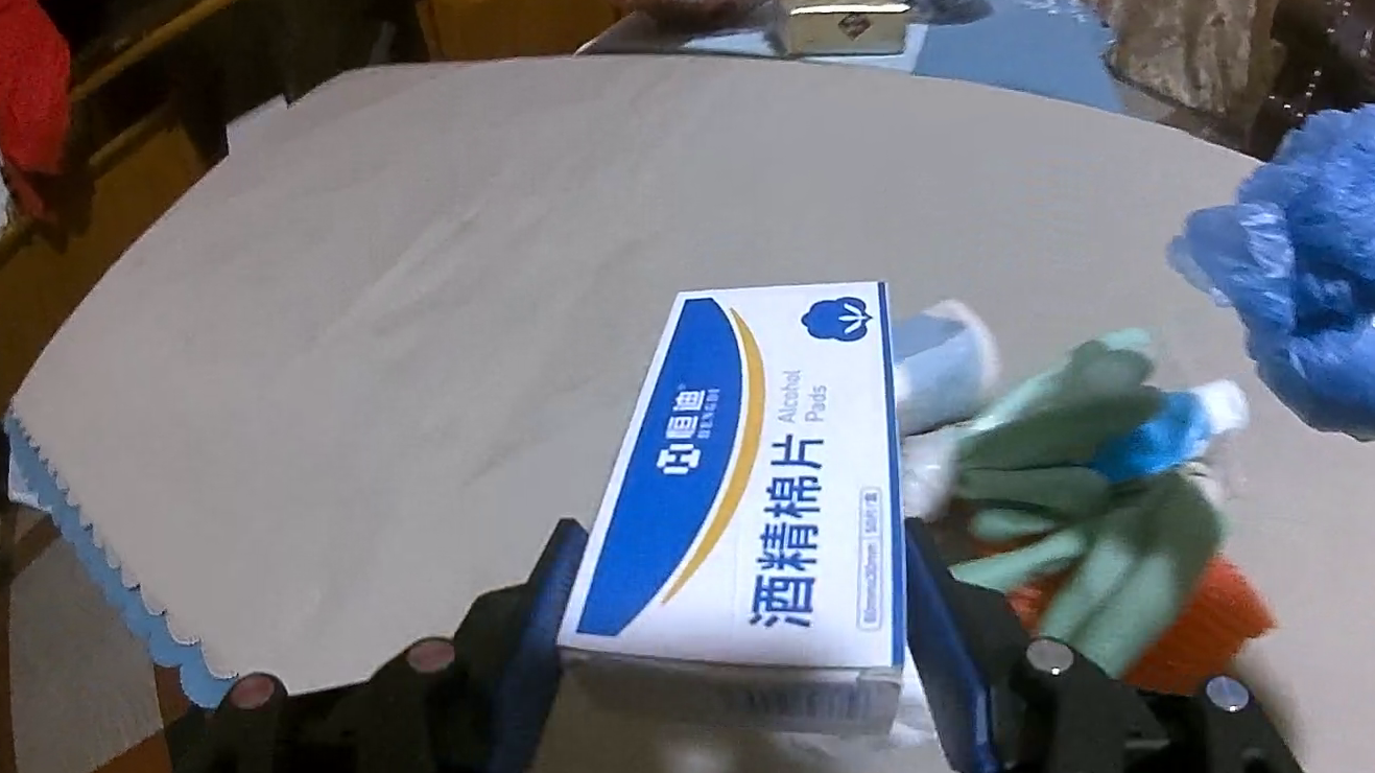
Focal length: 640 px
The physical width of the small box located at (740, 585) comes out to 53 millimeters.
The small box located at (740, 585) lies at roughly 97 millimeters from the camera.
